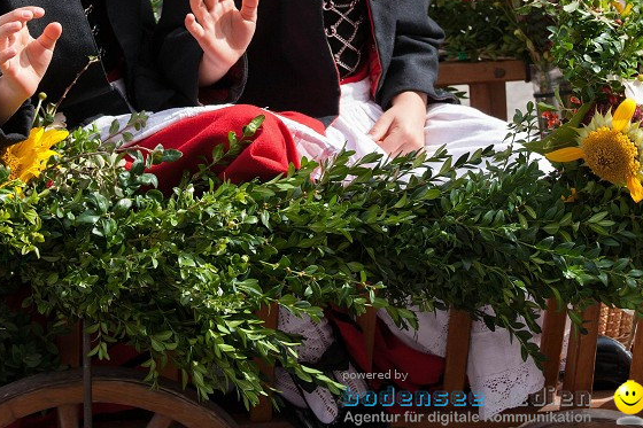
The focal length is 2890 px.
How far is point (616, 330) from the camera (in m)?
4.57
